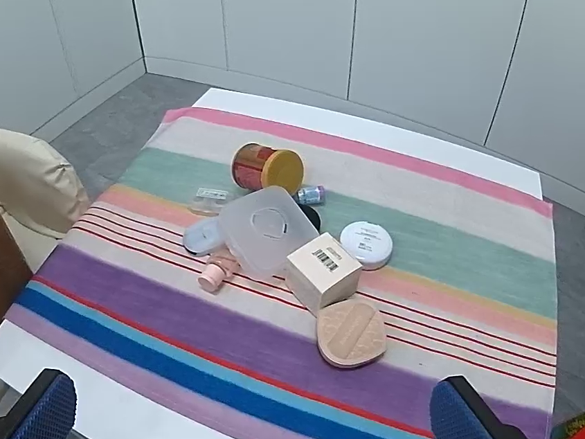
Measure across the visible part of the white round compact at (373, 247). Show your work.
Real span ≈ 5.8 cm
Endpoints: (349, 223), (387, 262)
Span in the image = √((387 - 349)² + (262 - 223)²) = 54 px
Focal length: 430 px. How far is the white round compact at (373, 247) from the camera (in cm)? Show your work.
Distance from the camera = focal length × real span / span in the image = 430 × 5.8 / 54 = 46.2 cm
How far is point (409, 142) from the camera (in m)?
0.561
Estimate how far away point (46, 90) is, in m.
1.296
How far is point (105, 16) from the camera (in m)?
1.362
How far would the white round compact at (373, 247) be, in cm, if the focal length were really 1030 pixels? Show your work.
Distance from the camera = focal length × real span / span in the image = 1030 × 5.8 / 54 = 110.6 cm
